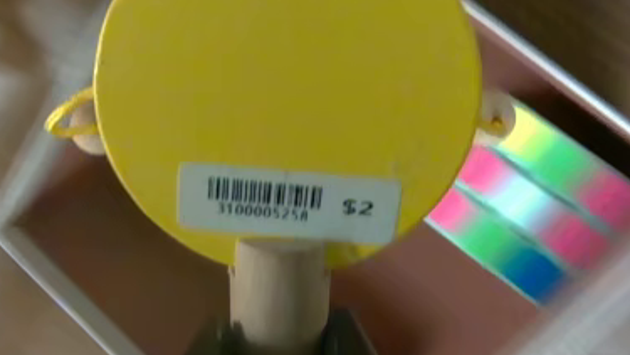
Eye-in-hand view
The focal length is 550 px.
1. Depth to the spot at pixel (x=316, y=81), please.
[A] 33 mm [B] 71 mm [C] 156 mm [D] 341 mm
[B]
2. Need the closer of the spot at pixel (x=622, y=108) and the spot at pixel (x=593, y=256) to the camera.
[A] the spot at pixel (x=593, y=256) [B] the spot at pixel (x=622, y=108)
[A]
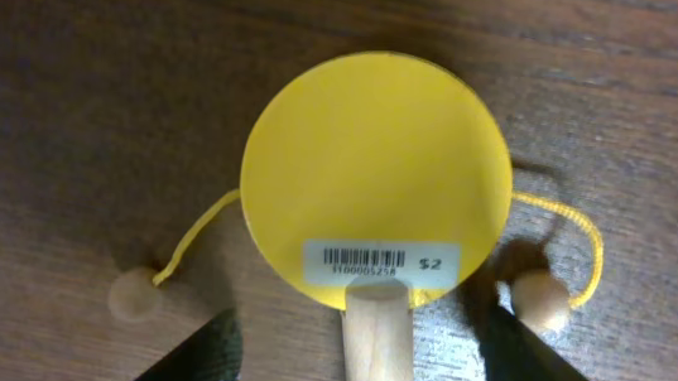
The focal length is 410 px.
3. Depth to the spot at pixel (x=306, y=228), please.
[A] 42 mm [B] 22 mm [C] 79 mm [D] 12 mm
[C]
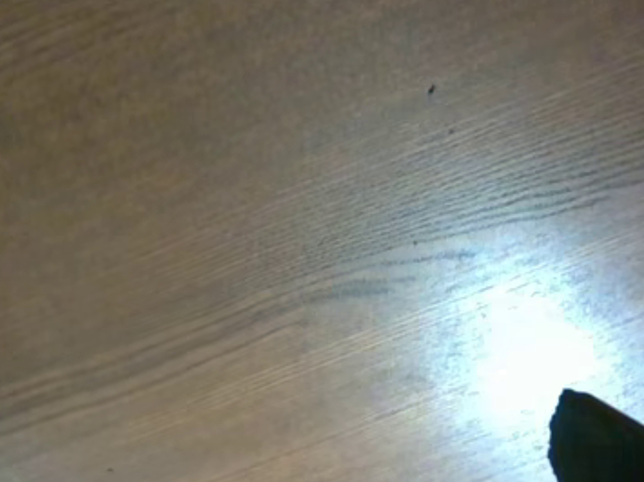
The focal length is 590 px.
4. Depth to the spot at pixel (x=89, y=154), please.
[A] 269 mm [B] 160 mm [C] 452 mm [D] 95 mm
[A]
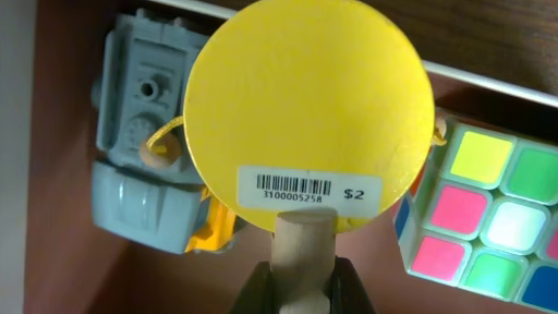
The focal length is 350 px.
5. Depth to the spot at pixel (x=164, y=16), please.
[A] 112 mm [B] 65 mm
[A]
